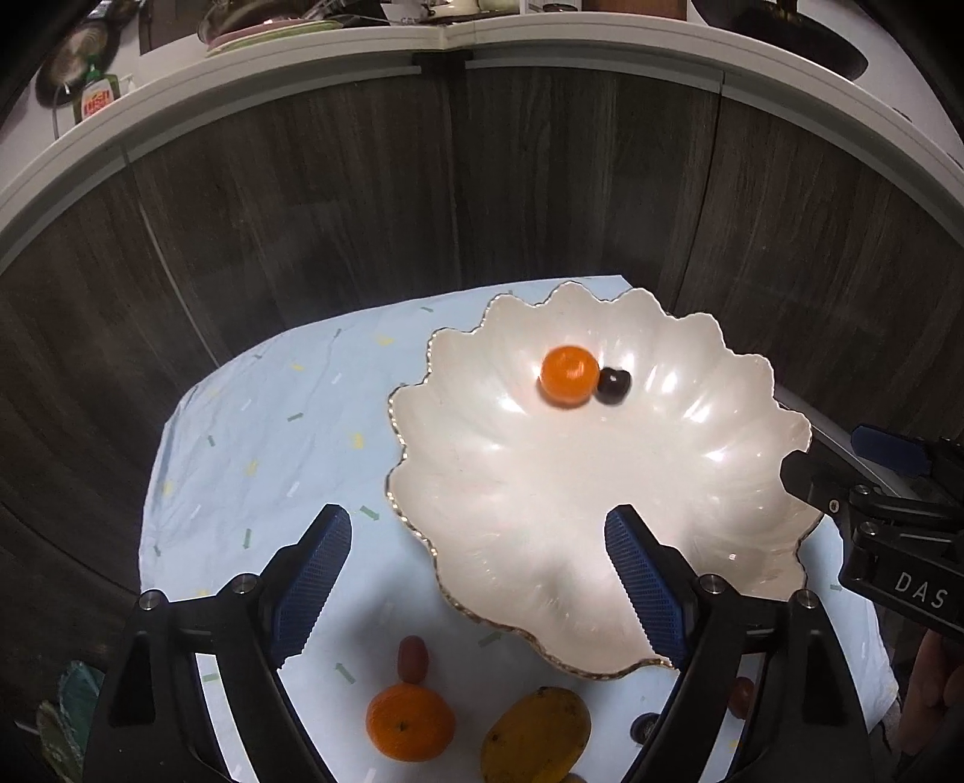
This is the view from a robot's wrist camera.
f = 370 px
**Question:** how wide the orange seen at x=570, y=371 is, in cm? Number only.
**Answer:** 4.3

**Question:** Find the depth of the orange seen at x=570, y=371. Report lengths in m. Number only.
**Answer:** 0.263

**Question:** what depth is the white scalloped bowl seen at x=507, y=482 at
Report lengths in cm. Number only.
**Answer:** 24.5

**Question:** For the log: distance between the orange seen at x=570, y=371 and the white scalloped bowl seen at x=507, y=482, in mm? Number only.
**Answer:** 93

